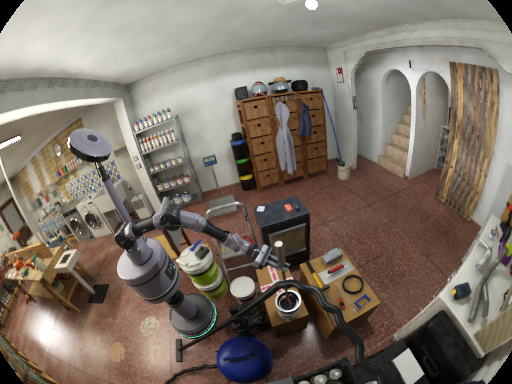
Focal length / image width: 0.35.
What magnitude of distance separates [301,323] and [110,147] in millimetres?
1677

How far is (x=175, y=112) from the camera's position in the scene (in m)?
2.739

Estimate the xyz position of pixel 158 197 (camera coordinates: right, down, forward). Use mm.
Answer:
(-1838, 104, 3087)

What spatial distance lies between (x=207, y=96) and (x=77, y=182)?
11.557 ft

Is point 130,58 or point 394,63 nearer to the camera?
point 130,58

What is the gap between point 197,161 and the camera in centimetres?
323.8

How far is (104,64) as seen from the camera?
1105 millimetres

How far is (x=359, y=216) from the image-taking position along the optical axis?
2.188 metres

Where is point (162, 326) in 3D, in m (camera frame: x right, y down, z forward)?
(-0.936, 1.346, 1.296)

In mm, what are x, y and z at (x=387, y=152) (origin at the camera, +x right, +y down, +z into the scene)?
(2869, -862, 3177)

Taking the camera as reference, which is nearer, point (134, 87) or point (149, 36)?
point (149, 36)

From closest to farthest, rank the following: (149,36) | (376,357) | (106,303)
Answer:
(376,357) < (149,36) < (106,303)

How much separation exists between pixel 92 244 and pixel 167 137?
2.832 meters

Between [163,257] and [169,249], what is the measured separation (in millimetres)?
892

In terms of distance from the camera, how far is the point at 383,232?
183.1cm

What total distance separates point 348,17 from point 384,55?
5.411ft

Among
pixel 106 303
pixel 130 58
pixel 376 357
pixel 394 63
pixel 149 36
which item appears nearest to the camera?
pixel 376 357

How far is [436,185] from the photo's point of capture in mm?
2236

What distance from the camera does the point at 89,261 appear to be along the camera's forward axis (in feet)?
7.177

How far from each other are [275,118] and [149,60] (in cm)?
206.4

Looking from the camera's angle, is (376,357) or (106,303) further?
(106,303)

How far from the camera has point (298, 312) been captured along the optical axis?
3.206ft

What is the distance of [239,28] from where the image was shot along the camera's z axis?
1495 mm
